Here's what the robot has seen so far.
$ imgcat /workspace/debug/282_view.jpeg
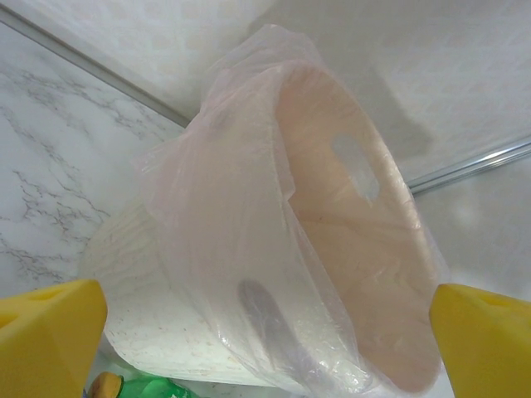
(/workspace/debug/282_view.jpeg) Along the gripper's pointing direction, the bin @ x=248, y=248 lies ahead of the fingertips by 69 millimeters.
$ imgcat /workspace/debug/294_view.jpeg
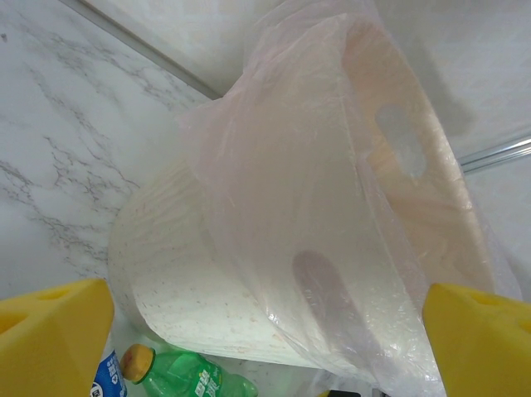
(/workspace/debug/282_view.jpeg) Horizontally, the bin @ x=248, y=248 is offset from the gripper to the left.
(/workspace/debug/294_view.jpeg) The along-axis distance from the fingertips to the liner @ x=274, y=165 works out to 83 millimeters.
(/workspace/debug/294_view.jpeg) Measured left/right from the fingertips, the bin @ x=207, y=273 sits 41 millimeters left.
